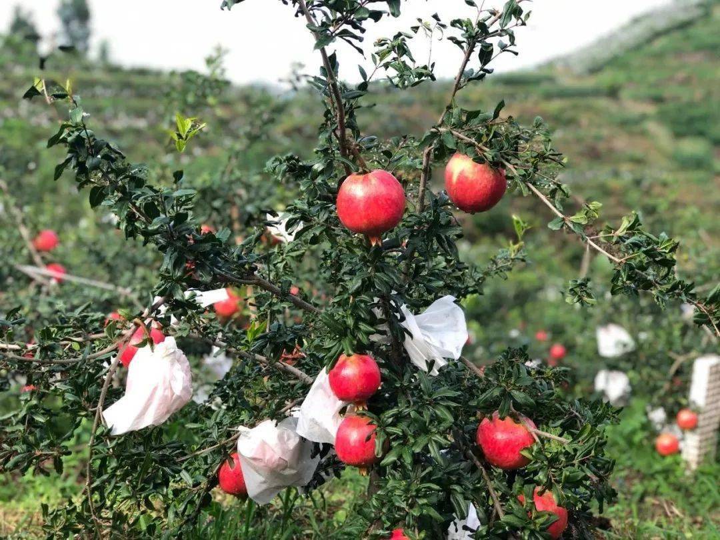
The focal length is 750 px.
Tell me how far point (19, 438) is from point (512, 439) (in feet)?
3.42

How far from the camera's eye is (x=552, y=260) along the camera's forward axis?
7.23 metres

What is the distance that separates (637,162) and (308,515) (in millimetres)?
12391

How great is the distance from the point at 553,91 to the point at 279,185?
16158 mm

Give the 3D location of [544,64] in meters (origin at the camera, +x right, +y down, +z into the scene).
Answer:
(6.34, -7.07, 25.70)

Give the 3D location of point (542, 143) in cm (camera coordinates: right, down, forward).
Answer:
(35, -24, 143)

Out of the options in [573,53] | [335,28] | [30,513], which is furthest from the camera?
[573,53]

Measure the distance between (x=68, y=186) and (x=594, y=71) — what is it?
1849 cm

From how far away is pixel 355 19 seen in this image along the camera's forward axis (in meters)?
1.32

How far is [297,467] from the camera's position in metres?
1.67

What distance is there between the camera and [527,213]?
8.37 meters

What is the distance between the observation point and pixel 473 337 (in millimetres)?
4816

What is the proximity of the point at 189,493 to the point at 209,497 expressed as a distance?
0.18ft

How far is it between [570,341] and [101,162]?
13.3 feet

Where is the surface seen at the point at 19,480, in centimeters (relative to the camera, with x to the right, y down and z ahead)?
(-129, 80, 283)

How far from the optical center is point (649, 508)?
9.28ft

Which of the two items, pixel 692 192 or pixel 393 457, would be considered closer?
pixel 393 457

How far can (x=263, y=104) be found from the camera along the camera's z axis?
11.7ft

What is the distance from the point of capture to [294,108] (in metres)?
13.6

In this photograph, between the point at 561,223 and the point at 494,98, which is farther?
the point at 494,98

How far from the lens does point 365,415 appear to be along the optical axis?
1.42 m

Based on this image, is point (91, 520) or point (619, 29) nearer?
point (91, 520)

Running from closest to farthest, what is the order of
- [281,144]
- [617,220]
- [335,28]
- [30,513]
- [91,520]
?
[335,28] → [91,520] → [30,513] → [617,220] → [281,144]
